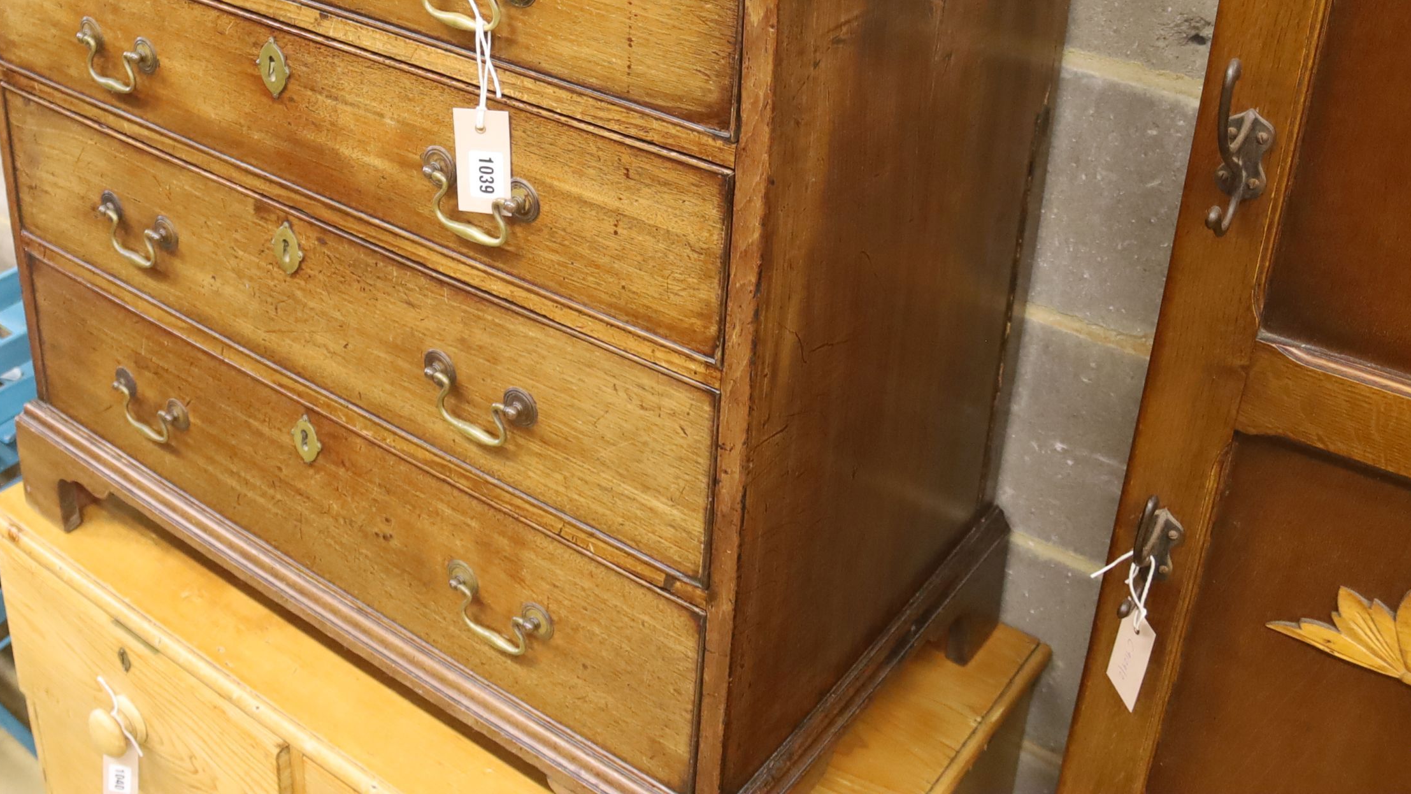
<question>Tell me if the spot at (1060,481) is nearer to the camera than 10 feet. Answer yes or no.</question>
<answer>Yes</answer>
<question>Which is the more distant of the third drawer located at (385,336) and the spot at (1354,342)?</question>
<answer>The third drawer located at (385,336)</answer>
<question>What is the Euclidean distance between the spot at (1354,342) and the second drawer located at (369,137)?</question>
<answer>2.3 feet</answer>
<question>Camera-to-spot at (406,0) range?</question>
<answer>4.9 feet</answer>
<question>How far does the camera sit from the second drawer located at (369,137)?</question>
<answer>5.2 feet</answer>
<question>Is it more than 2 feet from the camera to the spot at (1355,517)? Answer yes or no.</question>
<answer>Yes</answer>
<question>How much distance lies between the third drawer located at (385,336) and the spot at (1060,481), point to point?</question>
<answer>2.1 feet</answer>
